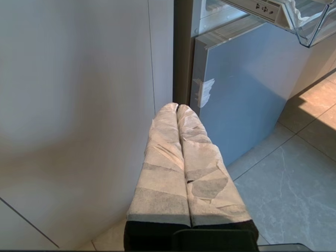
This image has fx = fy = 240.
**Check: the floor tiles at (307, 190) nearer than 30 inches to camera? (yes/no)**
no

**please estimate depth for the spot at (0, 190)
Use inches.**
About 21.5 inches.

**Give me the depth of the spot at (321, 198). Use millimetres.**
I'd estimate 1176 millimetres.

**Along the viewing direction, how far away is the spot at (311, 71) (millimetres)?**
Around 1388 millimetres.

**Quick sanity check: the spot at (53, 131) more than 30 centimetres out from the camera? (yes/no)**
yes

